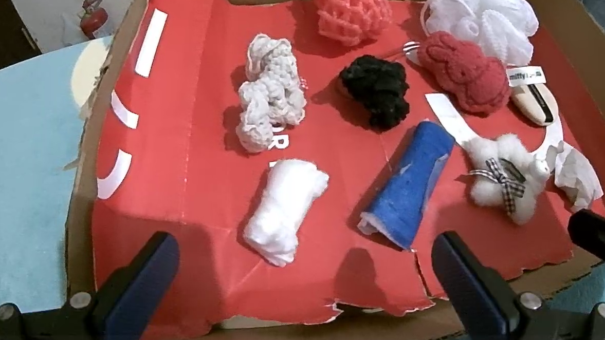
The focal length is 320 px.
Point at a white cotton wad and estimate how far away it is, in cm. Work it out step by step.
Position in the image: (286, 210)
Endpoints: (261, 255), (305, 160)
Apparent size = √((305 - 261)² + (255 - 160)²) = 105 px
Physical size ≈ 5.0 cm
Depth = focal length · physical size / apparent size = 320 · 5.0 / 105 = 15.2 cm
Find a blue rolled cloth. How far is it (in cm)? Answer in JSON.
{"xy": [412, 185], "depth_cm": 15.0}
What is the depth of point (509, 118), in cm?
19.9
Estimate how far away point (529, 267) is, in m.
0.14
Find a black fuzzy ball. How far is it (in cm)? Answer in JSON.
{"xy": [376, 90], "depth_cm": 16.5}
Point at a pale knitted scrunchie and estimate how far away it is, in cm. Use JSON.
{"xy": [271, 92], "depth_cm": 16.5}
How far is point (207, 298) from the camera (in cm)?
12.8
